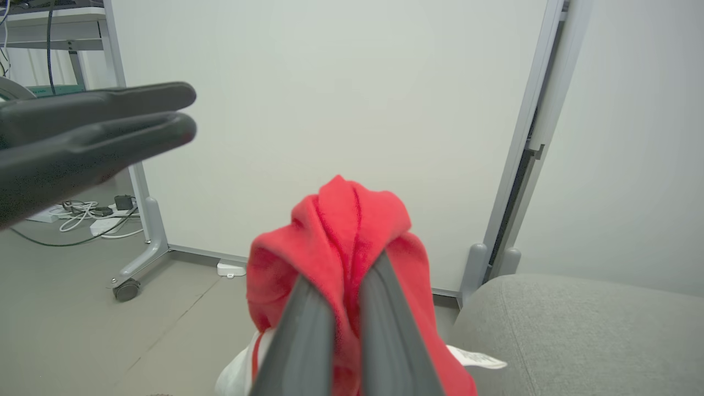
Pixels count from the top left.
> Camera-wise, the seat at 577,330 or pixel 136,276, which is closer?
seat at 577,330
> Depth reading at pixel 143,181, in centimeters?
80.6
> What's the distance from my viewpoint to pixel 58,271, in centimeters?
83.4
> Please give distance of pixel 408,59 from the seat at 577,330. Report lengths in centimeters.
52.6
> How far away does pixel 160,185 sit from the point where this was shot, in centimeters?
79.8
